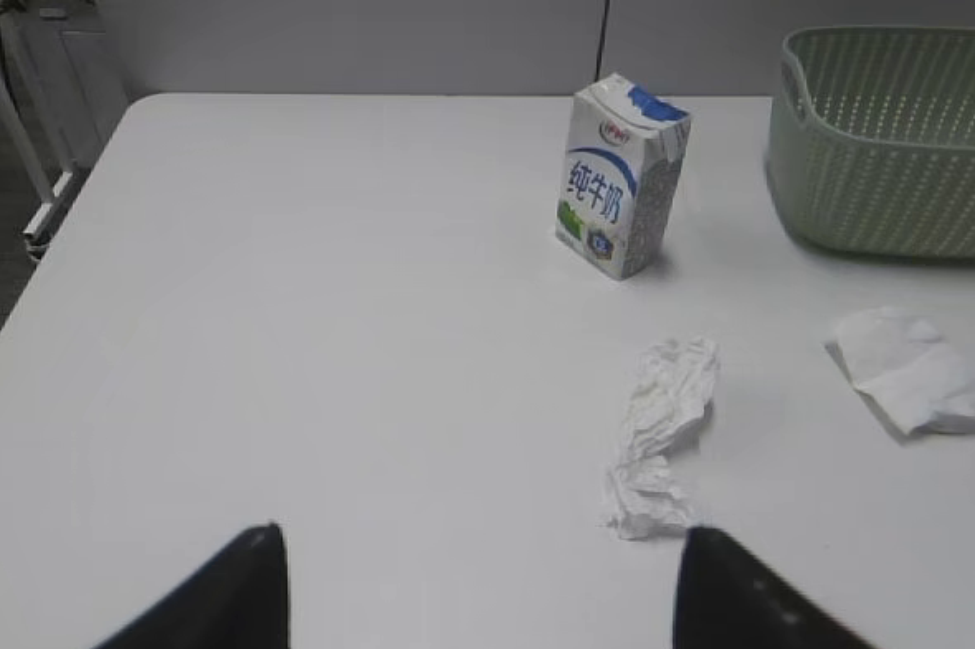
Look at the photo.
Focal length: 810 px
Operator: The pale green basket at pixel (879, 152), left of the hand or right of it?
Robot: Right.
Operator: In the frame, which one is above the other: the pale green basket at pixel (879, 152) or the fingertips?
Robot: The pale green basket at pixel (879, 152).
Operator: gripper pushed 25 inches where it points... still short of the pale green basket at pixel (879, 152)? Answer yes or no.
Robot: No.
